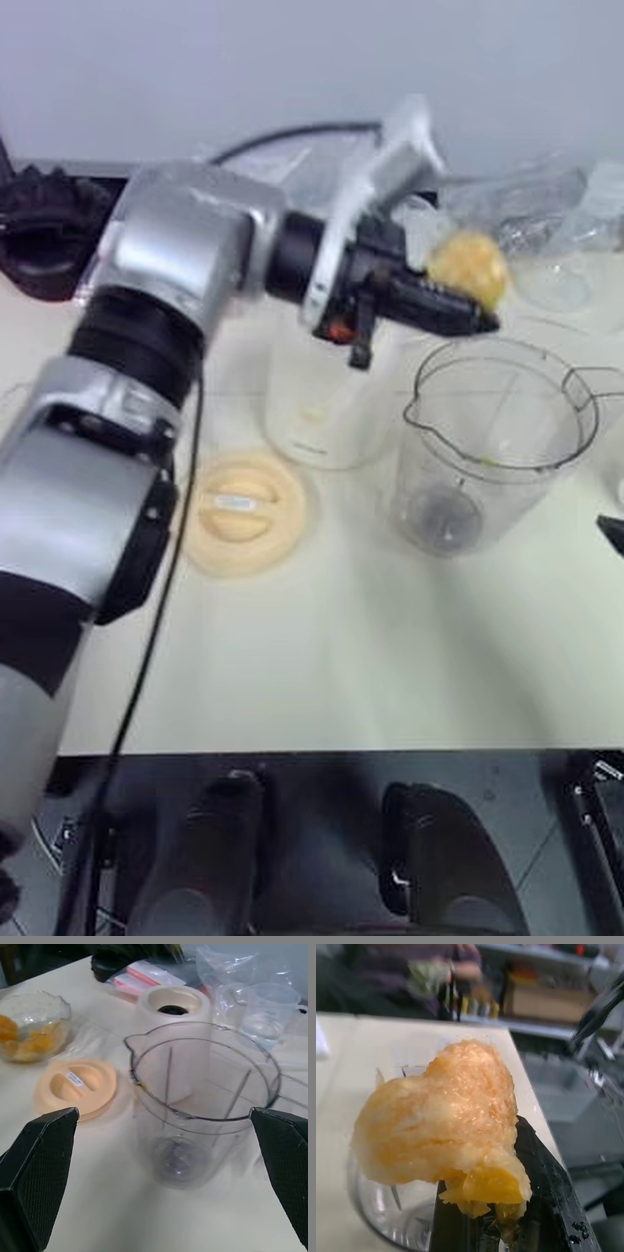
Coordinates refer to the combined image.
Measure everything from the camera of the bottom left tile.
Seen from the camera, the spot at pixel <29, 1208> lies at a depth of 5.9 cm.
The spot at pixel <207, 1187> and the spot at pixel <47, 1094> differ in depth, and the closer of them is the spot at pixel <207, 1187>.
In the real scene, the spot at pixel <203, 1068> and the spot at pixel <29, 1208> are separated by 26.0 cm, point to point.
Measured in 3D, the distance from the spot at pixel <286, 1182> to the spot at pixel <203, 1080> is 23.4 cm.
